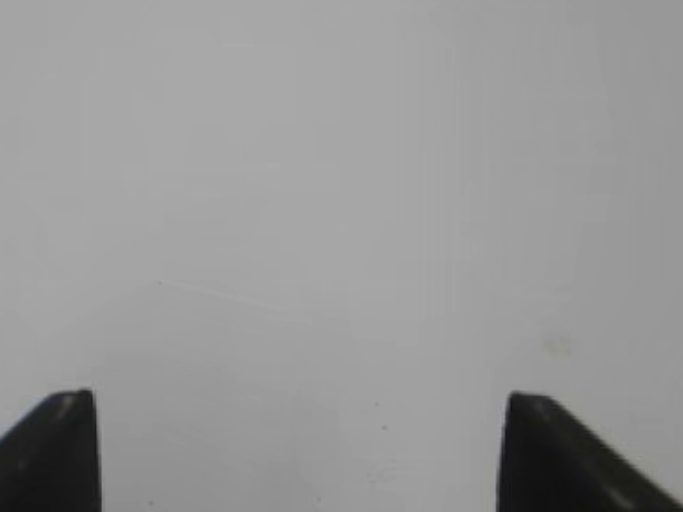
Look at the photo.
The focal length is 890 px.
1. What's the depth to the spot at pixel [502, 354]?
42.3 cm from the camera.
2. What's the depth to the spot at pixel [505, 100]?
53.8 cm from the camera.
3. What's the depth to the spot at pixel [244, 166]?
48.3 cm from the camera.
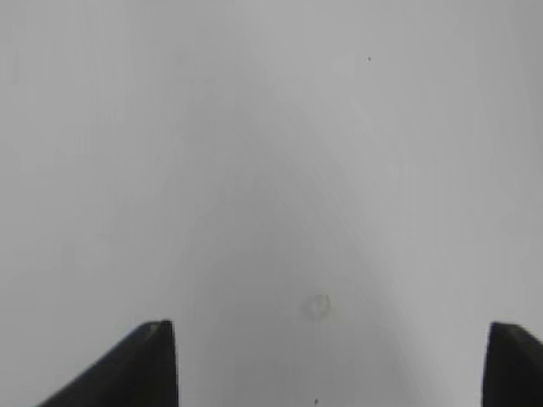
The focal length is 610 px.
4. What's the depth to the spot at pixel [170, 83]?
37.3 cm from the camera.
5. What's the depth to the spot at pixel [146, 226]?
35.2 cm from the camera.
6. What's the depth to the spot at pixel [96, 206]?
36.1 cm from the camera.
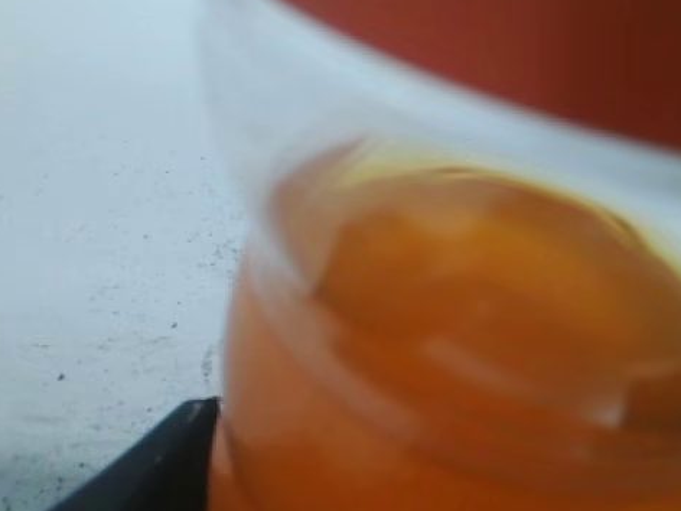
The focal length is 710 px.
7. What's the depth to the spot at pixel [133, 207]?
22.8 cm from the camera.
8. What's the depth to the spot at pixel [243, 133]?
27.2 cm from the camera.
9. What's the depth to the spot at pixel [228, 139]?
26.8 cm from the camera.
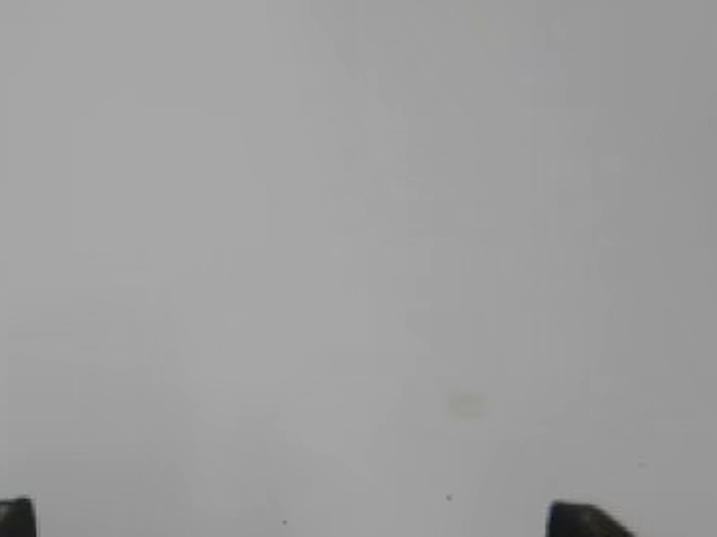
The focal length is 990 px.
10. What's the depth to the spot at pixel [685, 255]?
50.2 cm from the camera.
11. What's the depth to the spot at pixel [69, 315]?
44.8 cm from the camera.
12. What's the depth to the spot at pixel [693, 503]?
40.7 cm from the camera.
